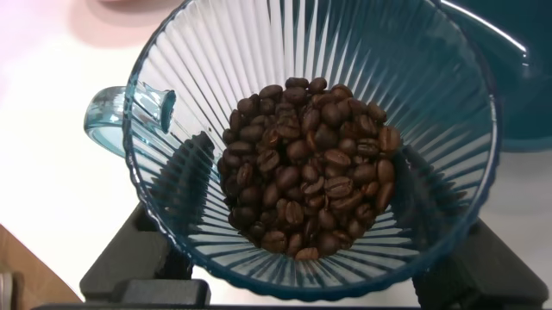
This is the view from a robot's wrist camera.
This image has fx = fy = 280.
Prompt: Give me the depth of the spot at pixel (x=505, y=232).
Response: Around 20.1 cm.

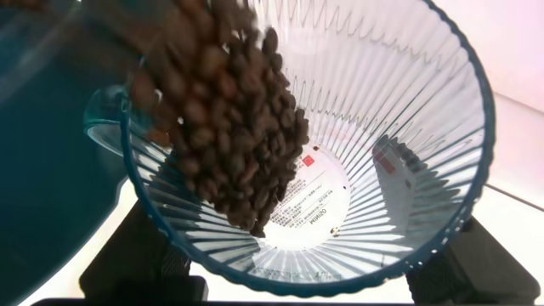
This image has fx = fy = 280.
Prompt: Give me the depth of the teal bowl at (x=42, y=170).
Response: Around 13.6 cm.

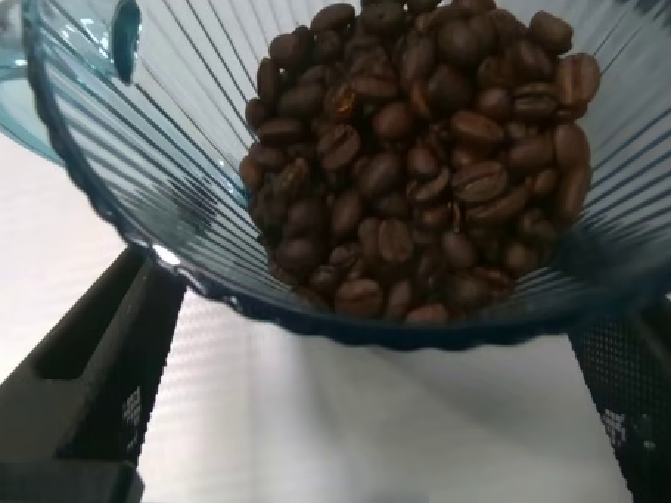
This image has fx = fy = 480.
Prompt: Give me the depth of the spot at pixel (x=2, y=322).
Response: Around 15.4 cm.

